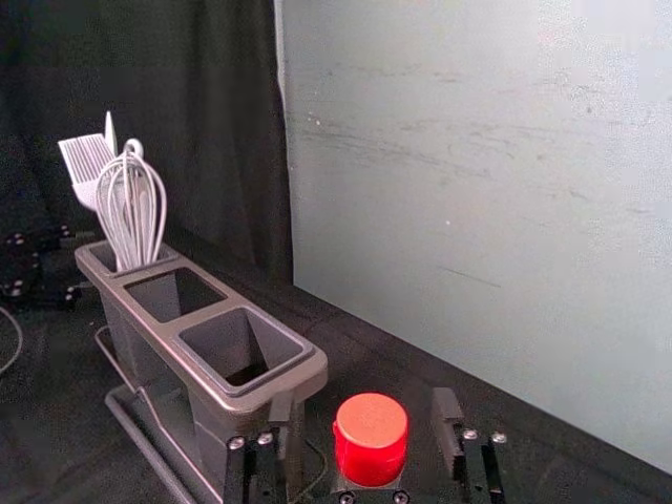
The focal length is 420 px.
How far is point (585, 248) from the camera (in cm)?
59.9
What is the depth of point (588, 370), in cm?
65.2
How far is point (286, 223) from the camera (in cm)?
99.4
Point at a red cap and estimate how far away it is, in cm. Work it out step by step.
Pixel: (372, 422)
Opposite edges: (335, 439), (406, 439)
Size in pixels = 406 - 335 = 71 px
True size: about 2.8 cm
Depth = focal length * true size / size in pixels = 420 * 2.8 / 71 = 16.6 cm
